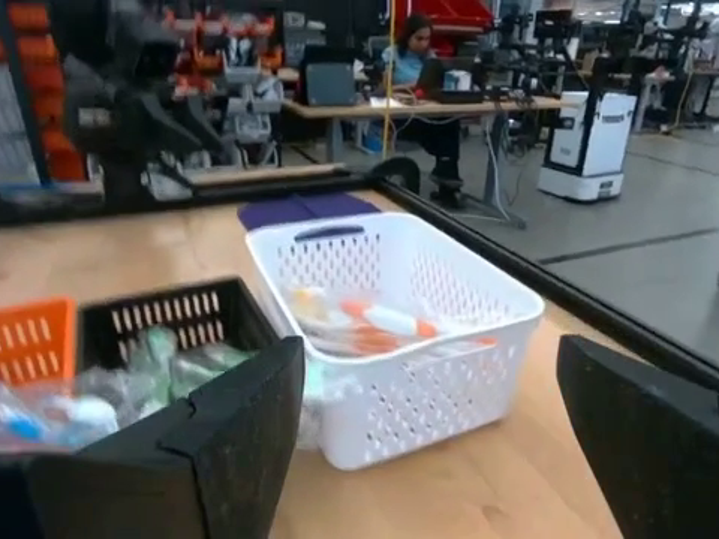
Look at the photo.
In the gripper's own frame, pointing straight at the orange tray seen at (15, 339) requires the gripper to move down.
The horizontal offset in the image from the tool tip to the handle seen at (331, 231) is 5.4 cm left.
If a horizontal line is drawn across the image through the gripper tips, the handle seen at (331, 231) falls above it.
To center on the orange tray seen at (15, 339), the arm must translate left.
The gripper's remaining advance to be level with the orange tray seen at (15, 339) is 18.7 cm.
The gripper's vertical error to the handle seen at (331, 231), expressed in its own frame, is 5.6 cm down.
